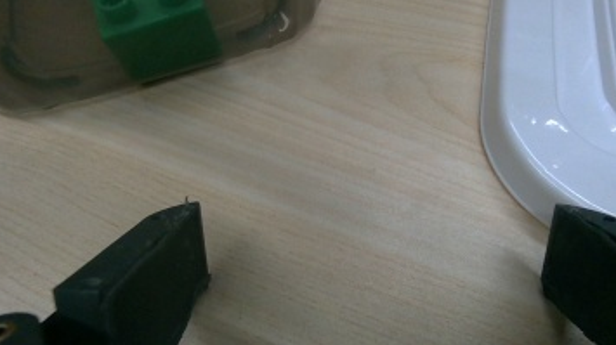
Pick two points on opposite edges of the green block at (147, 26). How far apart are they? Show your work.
Actual size ≈ 3.1 cm
Opposite edges: (103, 37), (206, 12)
Size in pixels = sqrt((206 - 103)^2 + (37 - 12)^2) = 106 px
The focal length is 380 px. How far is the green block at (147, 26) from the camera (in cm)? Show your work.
Distance from the camera = focal length * actual size / size in pixels = 380 * 3.1 / 106 = 11.1 cm
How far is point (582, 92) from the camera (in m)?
0.116
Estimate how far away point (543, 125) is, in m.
0.106
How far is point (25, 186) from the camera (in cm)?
11.2
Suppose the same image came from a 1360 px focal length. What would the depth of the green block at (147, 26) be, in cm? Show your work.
Distance from the camera = focal length * actual size / size in pixels = 1360 * 3.1 / 106 = 39.8 cm
